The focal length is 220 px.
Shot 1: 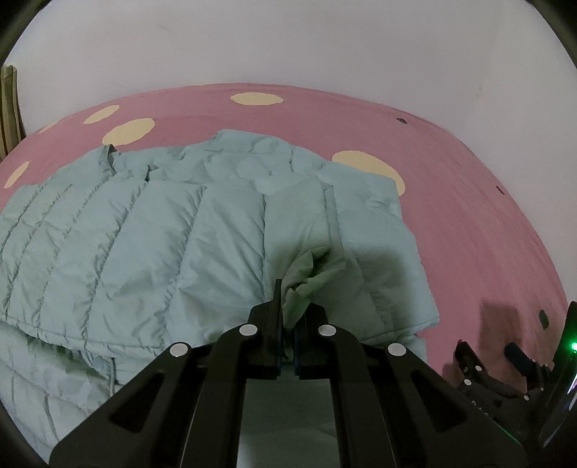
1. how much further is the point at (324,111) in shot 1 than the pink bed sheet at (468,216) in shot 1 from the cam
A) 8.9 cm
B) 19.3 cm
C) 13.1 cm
C)
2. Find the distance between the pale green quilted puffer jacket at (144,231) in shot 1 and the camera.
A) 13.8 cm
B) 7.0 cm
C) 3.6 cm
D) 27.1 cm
A)
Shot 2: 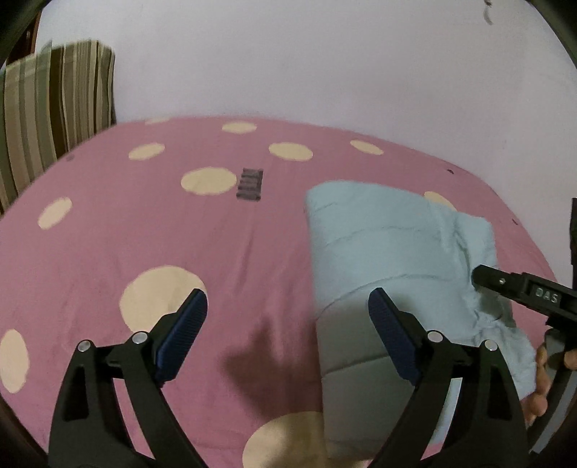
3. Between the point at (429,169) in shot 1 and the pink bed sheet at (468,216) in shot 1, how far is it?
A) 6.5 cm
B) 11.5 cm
B)
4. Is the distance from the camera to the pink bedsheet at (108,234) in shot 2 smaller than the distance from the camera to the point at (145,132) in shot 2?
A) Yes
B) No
A)
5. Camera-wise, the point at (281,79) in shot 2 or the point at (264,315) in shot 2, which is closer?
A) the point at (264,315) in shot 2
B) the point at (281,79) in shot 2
A)
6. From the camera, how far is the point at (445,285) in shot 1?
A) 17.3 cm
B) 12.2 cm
A)
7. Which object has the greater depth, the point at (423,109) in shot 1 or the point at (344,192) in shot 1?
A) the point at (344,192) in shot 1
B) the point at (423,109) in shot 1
B)
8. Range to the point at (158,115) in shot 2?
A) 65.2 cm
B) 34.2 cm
A)
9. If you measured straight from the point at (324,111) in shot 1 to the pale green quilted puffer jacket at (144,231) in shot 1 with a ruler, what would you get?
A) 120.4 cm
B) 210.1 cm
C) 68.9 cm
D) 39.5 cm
D)
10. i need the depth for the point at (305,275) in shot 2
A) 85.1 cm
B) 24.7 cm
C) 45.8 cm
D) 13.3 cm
B)
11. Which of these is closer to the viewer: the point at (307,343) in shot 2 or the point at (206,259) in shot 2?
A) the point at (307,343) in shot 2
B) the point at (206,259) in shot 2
A)
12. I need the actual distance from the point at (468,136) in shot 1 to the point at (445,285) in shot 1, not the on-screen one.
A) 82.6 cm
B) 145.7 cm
A)
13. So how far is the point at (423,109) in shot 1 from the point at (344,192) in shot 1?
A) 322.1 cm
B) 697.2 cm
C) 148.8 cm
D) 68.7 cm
D)
